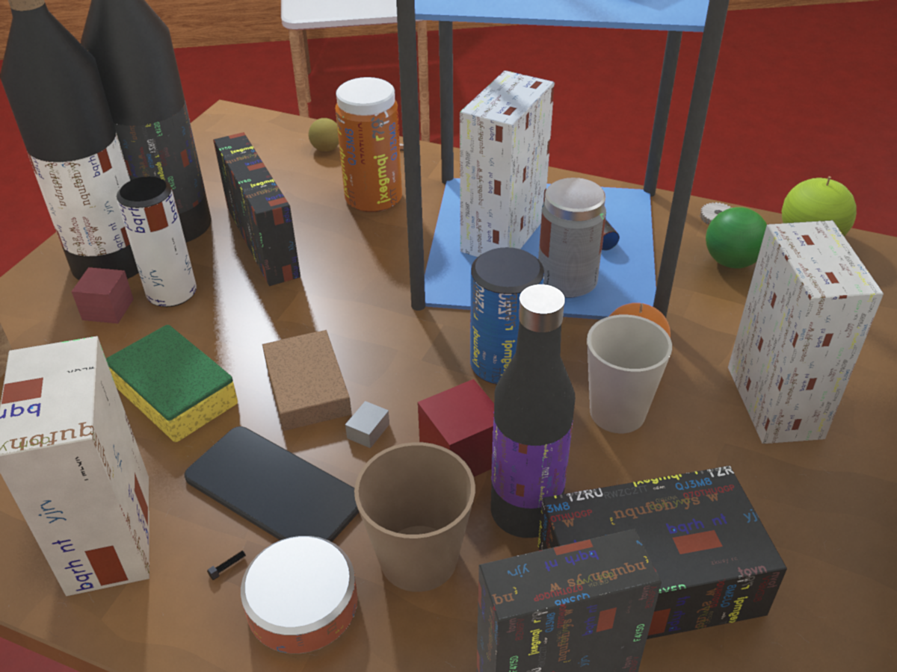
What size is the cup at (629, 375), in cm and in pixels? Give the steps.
True size ≈ 10.6 cm
Edges: (629, 315), (629, 431)
Size in the image = 431 - 315 = 116 px
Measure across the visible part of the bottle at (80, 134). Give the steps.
True size ≈ 8.7 cm
Edges: (27, 154), (112, 123)
Size in the image = sqrt((112 - 27)^2 + (154 - 123)^2) = 90 px
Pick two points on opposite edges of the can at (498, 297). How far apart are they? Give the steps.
True size ≈ 12.3 cm
Edges: (471, 364), (518, 249)
Size in the image = sqrt((518 - 471)^2 + (364 - 249)^2) = 124 px
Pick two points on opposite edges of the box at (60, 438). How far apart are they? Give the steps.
True size ≈ 19.7 cm
Edges: (28, 348), (115, 586)
Size in the image = sqrt((115 - 28)^2 + (586 - 348)^2) = 253 px
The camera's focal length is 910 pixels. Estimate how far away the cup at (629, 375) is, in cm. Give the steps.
Distance = focal length * true size / size in the image = 910 * 10.6 / 116 = 83.2 cm
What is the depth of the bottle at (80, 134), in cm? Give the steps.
Distance = focal length * true size / size in the image = 910 * 8.7 / 90 = 88.0 cm
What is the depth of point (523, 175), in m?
0.964
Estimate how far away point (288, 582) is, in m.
0.678
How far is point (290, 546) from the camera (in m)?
0.702
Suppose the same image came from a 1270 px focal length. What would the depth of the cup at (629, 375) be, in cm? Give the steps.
Distance = focal length * true size / size in the image = 1270 * 10.6 / 116 = 116.1 cm
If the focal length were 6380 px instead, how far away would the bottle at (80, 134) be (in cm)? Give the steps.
Distance = focal length * true size / size in the image = 6380 * 8.7 / 90 = 616.7 cm
